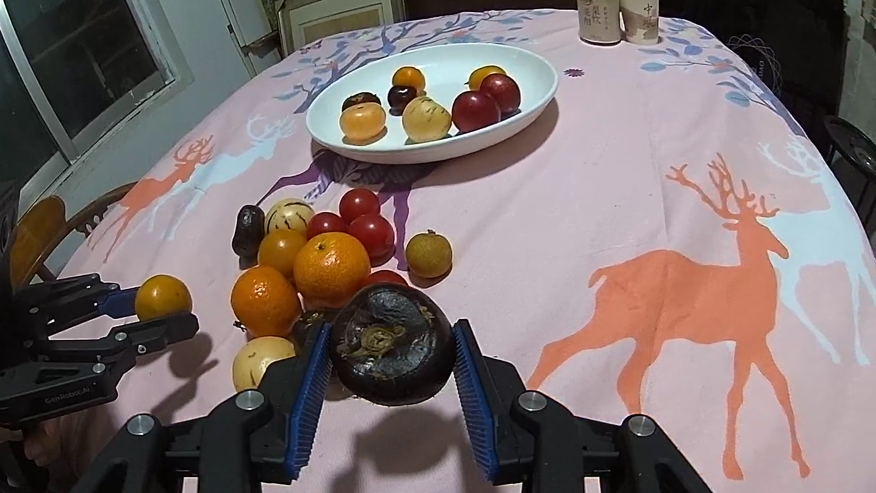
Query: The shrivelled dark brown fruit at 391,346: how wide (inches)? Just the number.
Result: 1.5
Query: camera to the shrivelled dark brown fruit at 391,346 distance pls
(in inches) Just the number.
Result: 4.3
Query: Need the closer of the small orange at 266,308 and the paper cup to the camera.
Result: small orange
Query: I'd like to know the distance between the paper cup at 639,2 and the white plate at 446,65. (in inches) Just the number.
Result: 12.2
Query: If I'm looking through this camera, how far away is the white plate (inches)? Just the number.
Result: 17.2
